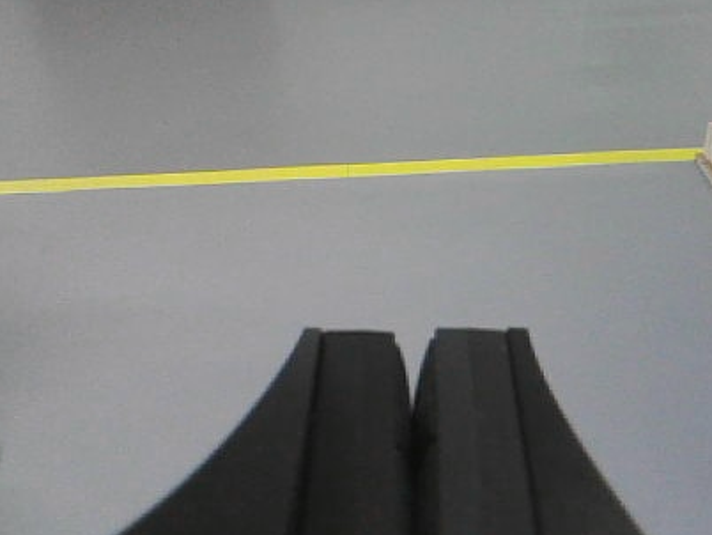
From the viewpoint of this photo, point <312, 151> is 1.96 meters away.
The straight-line distance between point <549, 342> and point <312, 151> is 0.79 meters.
Weighing point <549, 342> against point <116, 131> for camera distance, the nearer is point <549, 342>.
The segment joining point <94, 326> and point <154, 433> has a length of 0.28 meters.
The distance between the lens and point <98, 335> is 1.51 meters.
In this image, the depth of point <154, 433> is roughly 1.33 meters.
Measured from the camera, point <510, 317> is 1.44 meters away.
In this image, the depth of point <94, 326> is roughly 1.53 meters.
